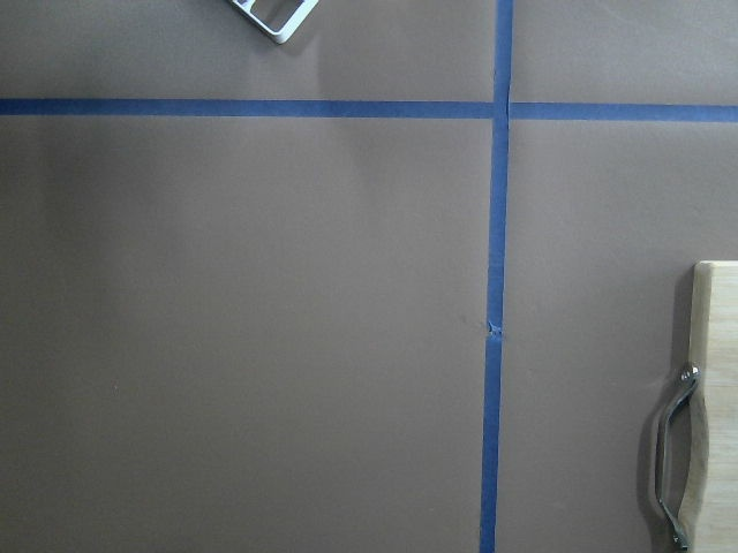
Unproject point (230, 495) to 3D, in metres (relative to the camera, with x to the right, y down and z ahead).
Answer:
(-0.088, 0.136, 0.337)

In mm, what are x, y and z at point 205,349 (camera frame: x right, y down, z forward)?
(-101, 43, 331)

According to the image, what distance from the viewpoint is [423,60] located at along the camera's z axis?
31.7 centimetres

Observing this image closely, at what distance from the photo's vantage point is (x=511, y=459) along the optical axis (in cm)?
33.3

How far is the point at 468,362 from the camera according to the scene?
330mm

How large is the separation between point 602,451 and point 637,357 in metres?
0.062

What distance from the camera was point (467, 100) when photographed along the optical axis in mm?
319

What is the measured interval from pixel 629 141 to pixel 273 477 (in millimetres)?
298

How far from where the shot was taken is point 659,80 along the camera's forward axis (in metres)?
0.316

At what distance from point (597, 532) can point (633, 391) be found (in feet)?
0.304

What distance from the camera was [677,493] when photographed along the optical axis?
0.331 meters

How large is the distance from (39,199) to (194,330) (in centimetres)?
12.2

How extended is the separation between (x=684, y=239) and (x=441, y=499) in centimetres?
21.8

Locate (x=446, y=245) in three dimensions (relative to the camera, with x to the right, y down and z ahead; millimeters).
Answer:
(47, -20, 325)

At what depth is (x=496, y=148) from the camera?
0.321m

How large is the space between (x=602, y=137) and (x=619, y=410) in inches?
6.56

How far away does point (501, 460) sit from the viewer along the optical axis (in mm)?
334

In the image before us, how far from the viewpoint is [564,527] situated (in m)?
0.336
